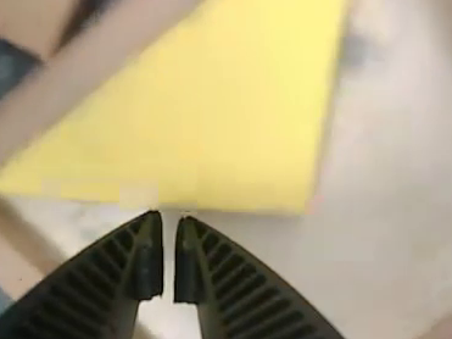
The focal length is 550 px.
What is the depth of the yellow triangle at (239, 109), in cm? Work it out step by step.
Actual size ≈ 4.9 cm
Edges: (173, 28), (310, 196)
Size in pixels = √((310 − 173)² + (196 − 28)²) = 217 px
Distance from the camera = focal length × actual size / size in pixels = 550 × 4.9 / 217 = 12.4 cm
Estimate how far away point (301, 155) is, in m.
0.124
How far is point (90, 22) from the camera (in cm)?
11.7
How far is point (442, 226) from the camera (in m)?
0.134
